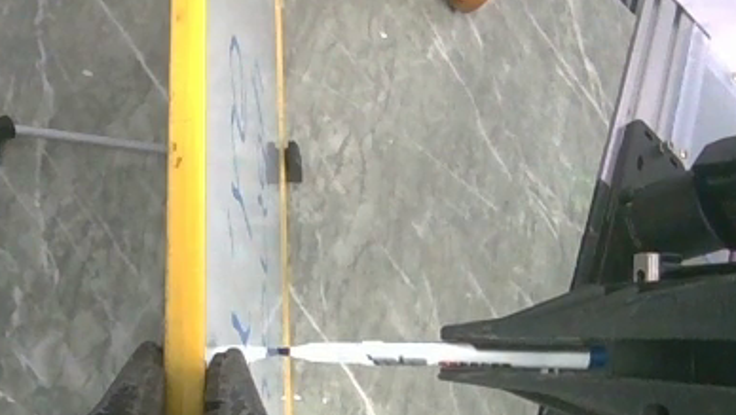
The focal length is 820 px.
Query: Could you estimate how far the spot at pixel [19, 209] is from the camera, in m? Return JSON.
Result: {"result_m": 0.355}
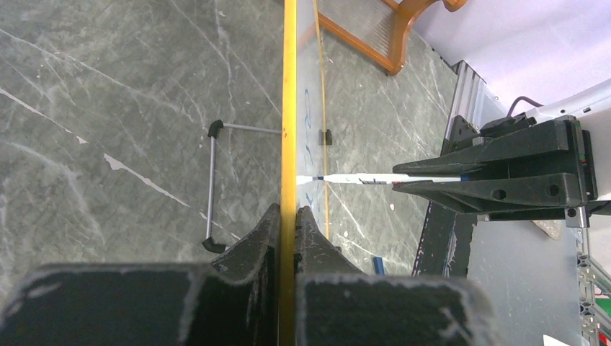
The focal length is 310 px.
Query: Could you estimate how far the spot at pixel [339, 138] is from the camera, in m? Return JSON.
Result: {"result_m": 0.482}
